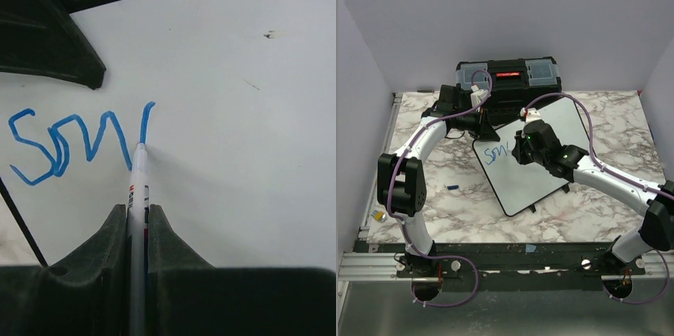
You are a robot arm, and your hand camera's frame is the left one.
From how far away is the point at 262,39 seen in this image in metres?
0.150

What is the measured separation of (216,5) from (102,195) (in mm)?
130

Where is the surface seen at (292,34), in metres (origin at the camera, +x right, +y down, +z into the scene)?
(0.058, -0.063, 0.149)

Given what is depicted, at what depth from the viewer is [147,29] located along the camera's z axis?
0.498 feet

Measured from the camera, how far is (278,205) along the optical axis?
0.651 feet

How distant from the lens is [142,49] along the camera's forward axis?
6.17 inches

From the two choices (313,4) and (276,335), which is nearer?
(276,335)

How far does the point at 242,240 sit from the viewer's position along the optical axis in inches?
8.49

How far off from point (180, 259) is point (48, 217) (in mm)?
163

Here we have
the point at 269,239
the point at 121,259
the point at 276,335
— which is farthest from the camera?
the point at 269,239

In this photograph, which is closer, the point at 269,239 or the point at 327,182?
the point at 327,182

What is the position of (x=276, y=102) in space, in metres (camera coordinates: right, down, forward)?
(0.057, -0.034, 0.165)

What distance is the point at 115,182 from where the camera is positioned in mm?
199

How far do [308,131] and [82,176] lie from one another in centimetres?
13.7

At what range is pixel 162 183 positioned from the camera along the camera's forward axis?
19.6cm

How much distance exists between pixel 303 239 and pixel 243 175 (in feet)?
0.218

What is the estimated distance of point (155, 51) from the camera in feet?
0.515

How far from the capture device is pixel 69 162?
0.194 metres

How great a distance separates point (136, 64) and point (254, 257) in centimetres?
15.4

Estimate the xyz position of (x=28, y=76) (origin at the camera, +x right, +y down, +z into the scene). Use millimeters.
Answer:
(-77, -51, 168)

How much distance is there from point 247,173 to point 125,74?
90 millimetres

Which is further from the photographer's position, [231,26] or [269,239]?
[269,239]

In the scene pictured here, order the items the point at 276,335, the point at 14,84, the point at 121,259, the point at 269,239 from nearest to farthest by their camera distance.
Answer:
the point at 276,335 → the point at 121,259 → the point at 14,84 → the point at 269,239
